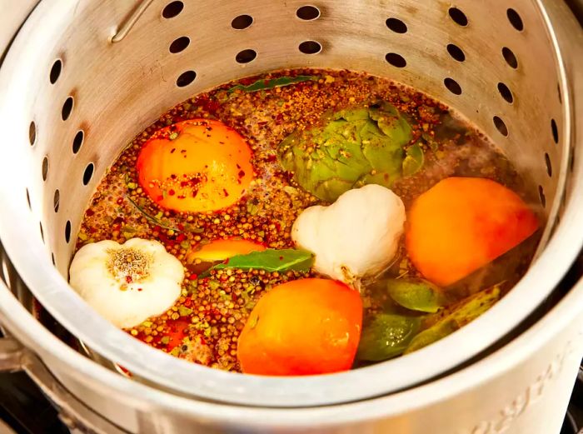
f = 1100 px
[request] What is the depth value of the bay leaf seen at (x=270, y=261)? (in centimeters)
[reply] 64.1 centimeters.
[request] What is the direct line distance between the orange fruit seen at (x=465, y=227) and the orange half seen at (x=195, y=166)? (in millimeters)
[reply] 164 millimeters.
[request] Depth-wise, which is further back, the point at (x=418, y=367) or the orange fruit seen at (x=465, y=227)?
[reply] The orange fruit seen at (x=465, y=227).
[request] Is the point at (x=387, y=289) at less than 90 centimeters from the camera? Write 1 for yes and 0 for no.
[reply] 1
